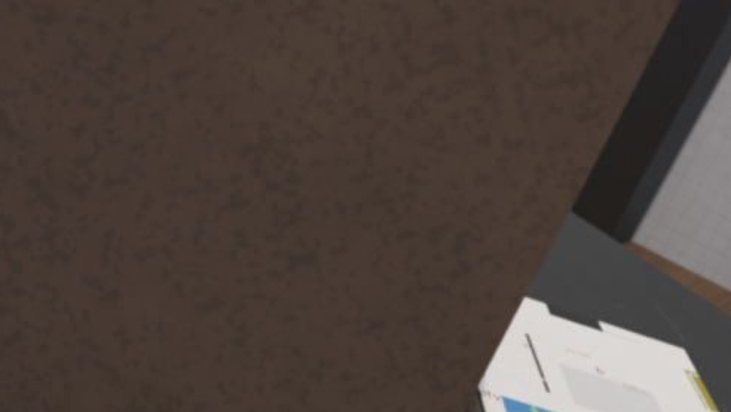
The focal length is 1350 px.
1. Determine whether point column 575, row 384 or point column 94, row 188 is closer to the camera.
Point column 94, row 188.
2. Which one is farther, camera-wise: point column 412, row 42 or point column 525, row 335?
Point column 525, row 335.
3. Estimate how far from the lens point column 265, row 249 is.
0.306 metres.
4. What's the depth of point column 239, row 182 in this frame?
0.300 metres.
5. What's the z-distance of point column 55, row 369 from the camera?
0.322 metres.
6. I need the actual distance from point column 94, row 188 to point column 575, row 384, not the on-screen one.
0.271 metres.
